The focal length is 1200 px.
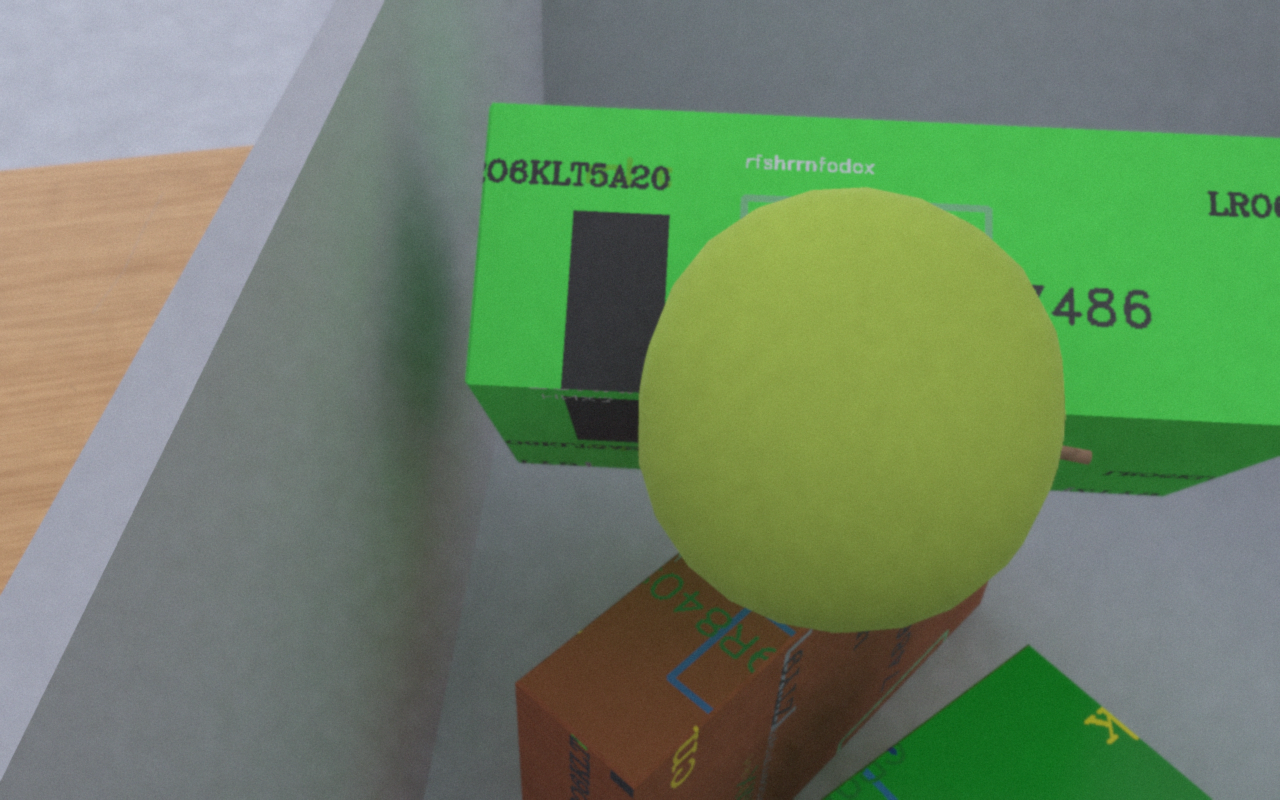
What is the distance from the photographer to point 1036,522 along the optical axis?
441mm

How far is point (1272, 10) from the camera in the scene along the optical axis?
1.674 ft

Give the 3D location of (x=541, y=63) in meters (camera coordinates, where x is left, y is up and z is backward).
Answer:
(0.044, 0.151, -0.539)

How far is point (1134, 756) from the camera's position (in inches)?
11.42

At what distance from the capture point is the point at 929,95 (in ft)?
1.787

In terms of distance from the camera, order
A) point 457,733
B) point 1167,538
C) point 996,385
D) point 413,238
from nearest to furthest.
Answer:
1. point 996,385
2. point 413,238
3. point 457,733
4. point 1167,538

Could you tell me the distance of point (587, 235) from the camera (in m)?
0.257

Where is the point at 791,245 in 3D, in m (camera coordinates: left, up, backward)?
(-0.023, 0.024, -0.187)

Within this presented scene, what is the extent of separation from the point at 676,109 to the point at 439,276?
26.0 centimetres

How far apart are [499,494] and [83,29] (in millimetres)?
2028

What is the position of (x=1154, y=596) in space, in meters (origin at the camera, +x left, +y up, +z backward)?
(-0.178, -0.068, -0.417)

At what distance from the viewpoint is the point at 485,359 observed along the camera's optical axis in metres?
0.252

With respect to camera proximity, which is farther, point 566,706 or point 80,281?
point 80,281

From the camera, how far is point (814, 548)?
181mm

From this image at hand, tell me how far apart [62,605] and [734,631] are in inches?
6.91

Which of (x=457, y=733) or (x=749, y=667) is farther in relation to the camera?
(x=457, y=733)

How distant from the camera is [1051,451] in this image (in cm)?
18.8

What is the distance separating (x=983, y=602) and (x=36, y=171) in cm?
49.1

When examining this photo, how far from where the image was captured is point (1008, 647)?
0.399m

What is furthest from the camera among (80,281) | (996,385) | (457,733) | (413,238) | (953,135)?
(80,281)

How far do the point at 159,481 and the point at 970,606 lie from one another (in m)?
0.310

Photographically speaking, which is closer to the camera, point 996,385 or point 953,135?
point 996,385

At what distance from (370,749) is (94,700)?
0.149 m
